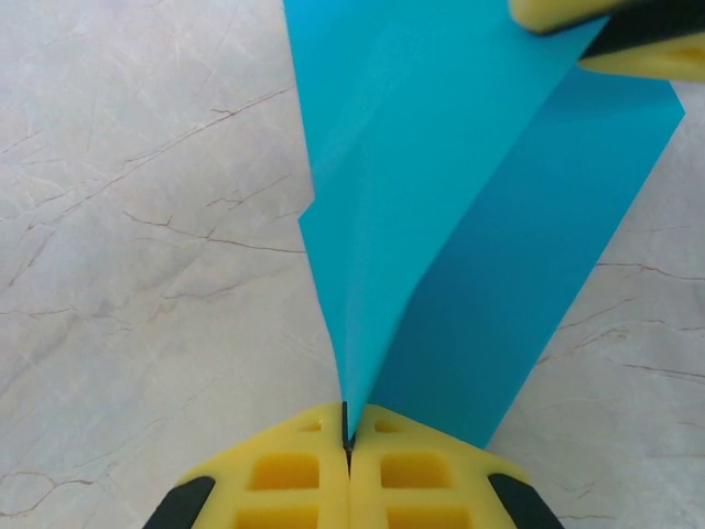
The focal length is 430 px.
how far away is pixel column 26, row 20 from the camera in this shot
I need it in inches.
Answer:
6.2
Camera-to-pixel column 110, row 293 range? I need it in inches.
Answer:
5.1
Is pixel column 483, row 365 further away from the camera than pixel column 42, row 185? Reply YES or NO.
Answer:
NO.
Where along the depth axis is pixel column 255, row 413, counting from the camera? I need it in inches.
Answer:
4.5
